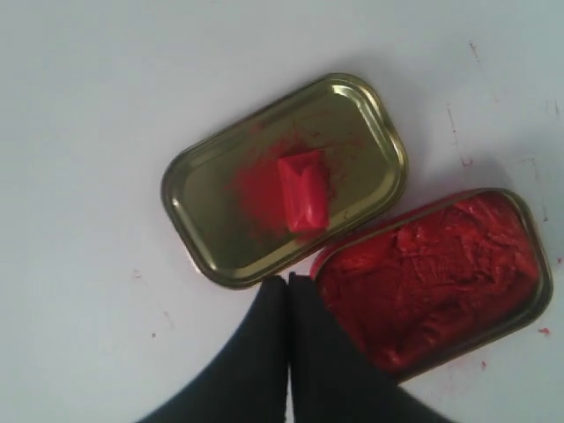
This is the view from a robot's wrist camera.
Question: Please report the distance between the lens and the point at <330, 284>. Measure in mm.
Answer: 245

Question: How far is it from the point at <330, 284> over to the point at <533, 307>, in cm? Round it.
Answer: 12

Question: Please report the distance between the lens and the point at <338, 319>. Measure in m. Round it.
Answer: 0.25

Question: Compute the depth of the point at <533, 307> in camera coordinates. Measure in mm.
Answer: 261

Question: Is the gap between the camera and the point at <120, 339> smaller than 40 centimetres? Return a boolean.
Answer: True

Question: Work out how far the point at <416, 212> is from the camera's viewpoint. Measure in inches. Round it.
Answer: 10

